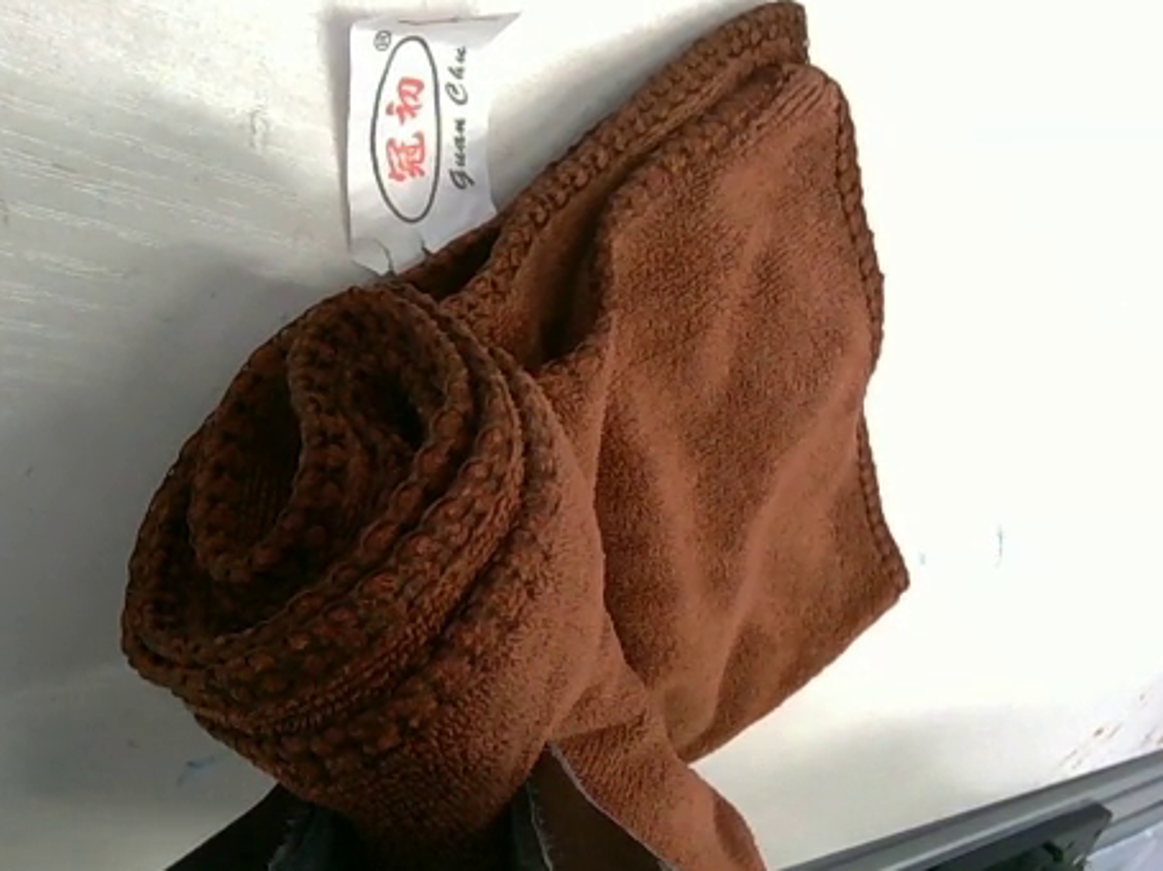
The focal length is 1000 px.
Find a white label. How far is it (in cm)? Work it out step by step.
Location: (428, 134)
Edges: (422, 256), (433, 21)
Size in the image = √((433 − 422)² + (256 − 21)²) = 235 px
Actual size ≈ 3.1 cm
Depth = focal length × actual size / size in the image = 1000 × 3.1 / 235 = 13.2 cm
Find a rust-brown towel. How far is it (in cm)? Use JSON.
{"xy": [686, 376], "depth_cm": 17.0}
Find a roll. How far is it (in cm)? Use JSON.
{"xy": [341, 540], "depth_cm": 11.0}
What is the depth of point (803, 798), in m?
0.331
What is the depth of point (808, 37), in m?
0.167
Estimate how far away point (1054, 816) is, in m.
0.519
